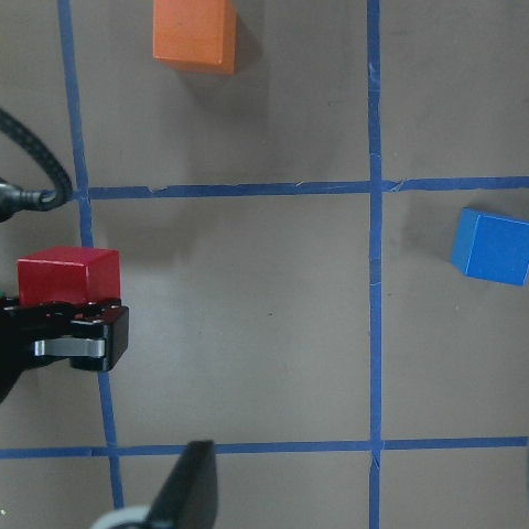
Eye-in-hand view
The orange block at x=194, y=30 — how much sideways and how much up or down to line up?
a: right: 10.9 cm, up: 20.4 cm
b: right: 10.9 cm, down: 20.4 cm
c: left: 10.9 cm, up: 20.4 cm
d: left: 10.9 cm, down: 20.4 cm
c: left: 10.9 cm, up: 20.4 cm
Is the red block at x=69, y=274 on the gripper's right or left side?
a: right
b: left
b: left
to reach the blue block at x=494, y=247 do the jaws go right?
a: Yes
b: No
a: Yes
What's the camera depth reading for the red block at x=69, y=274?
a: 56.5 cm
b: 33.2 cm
b: 33.2 cm
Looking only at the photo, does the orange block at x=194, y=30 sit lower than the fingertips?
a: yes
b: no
b: no
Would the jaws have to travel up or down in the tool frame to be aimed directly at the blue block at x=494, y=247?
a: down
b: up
b: up
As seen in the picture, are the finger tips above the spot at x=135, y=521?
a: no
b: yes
b: yes
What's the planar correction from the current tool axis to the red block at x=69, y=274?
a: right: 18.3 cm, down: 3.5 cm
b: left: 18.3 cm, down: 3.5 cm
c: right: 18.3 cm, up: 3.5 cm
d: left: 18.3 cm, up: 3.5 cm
d: left: 18.3 cm, up: 3.5 cm
